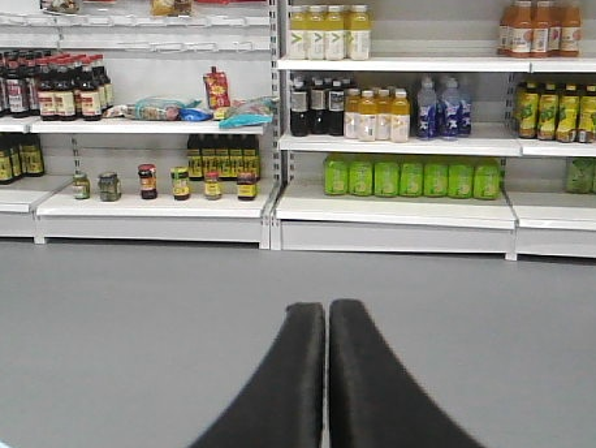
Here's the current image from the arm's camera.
Which is more close to camera, the point at column 504, row 145 or the point at column 31, row 147? -> The point at column 504, row 145.
How far off is the point at column 458, row 38 from whoever took this picture? -> 2.43 m.
What's the camera depth reading for the point at column 43, row 106? -> 2.46 m.
Let me know the depth of the point at column 354, row 128. -> 2.34 m.
In the actual world, the point at column 504, row 145 is how far from the point at column 354, row 128? -> 0.54 m.
